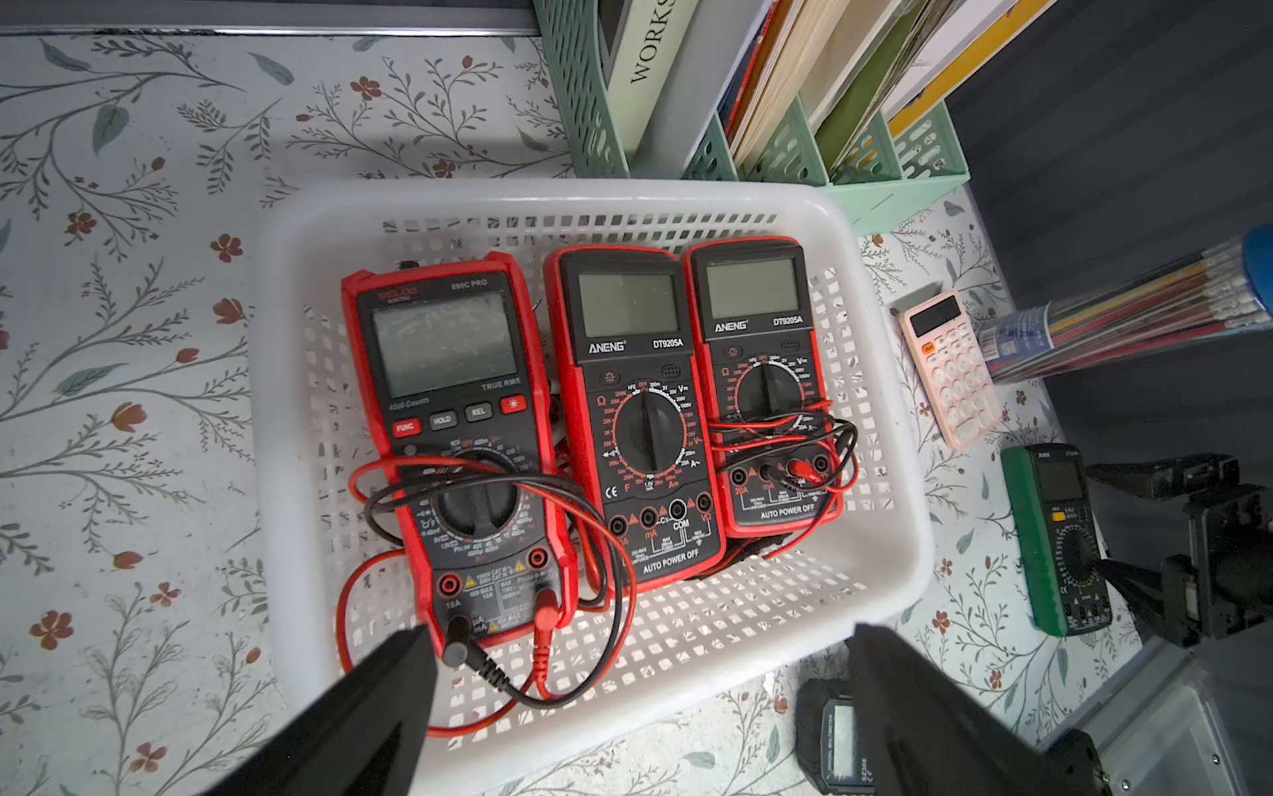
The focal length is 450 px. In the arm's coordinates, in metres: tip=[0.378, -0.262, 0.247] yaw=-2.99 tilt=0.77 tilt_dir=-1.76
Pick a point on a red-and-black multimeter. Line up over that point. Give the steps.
Red-and-black multimeter: pixel (616, 291)
Going straight down, the gripper lands at: (552, 576)
Gap right in the picture ≈ 0.030 m
Gap up in the picture ≈ 0.145 m
Picture right, in the arm's axes = (cos(yaw), sin(yaw)) = (cos(-2.99), sin(-2.99)) = (-0.989, -0.151)
Picture up, in the arm's axes = (-sin(yaw), cos(yaw)) = (0.151, -0.989)
Move = gap right × picture right + gap up × picture up = 0.030 × (-0.989, -0.151) + 0.145 × (0.151, -0.989) = (-0.008, -0.148) m
Target = tip + move = (0.378, -0.262) + (-0.008, -0.148) = (0.370, -0.410) m
Length of the move = √((-0.008)² + (-0.148)²) = 0.148 m
Already lined up (within 0.02 m)? 0.148 ≥ 0.02, so no
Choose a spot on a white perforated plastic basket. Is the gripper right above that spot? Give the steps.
White perforated plastic basket: pixel (718, 628)
Going straight down, the gripper lands at: (552, 576)
Gap right in the picture ≈ 0.101 m
Gap up in the picture ≈ -0.034 m
Picture right, in the arm's axes = (cos(yaw), sin(yaw)) = (cos(-2.99), sin(-2.99)) = (-0.989, -0.151)
Picture up, in the arm's axes = (-sin(yaw), cos(yaw)) = (0.151, -0.989)
Move = gap right × picture right + gap up × picture up = 0.101 × (-0.989, -0.151) + (-0.034) × (0.151, -0.989) = (-0.105, 0.018) m
Target = tip + move = (0.378, -0.262) + (-0.105, 0.018) = (0.273, -0.244) m
Length of the move = √((-0.105)² + 0.018²) = 0.107 m
Lined up (within 0.02 m)? 0.107 ≥ 0.02, so no
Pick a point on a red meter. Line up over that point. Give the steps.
Red meter: pixel (753, 316)
Going straight down, the gripper lands at: (552, 576)
Gap right in the picture ≈ 0.128 m
Gap up in the picture ≈ 0.146 m
Picture right, in the arm's axes = (cos(yaw), sin(yaw)) = (cos(-2.99), sin(-2.99)) = (-0.989, -0.151)
Picture up, in the arm's axes = (-sin(yaw), cos(yaw)) = (0.151, -0.989)
Move = gap right × picture right + gap up × picture up = 0.128 × (-0.989, -0.151) + 0.146 × (0.151, -0.989) = (-0.105, -0.164) m
Target = tip + move = (0.378, -0.262) + (-0.105, -0.164) = (0.273, -0.426) m
Length of the move = √((-0.105)² + (-0.164)²) = 0.195 m
Already lined up (within 0.02 m)? 0.195 ≥ 0.02, so no
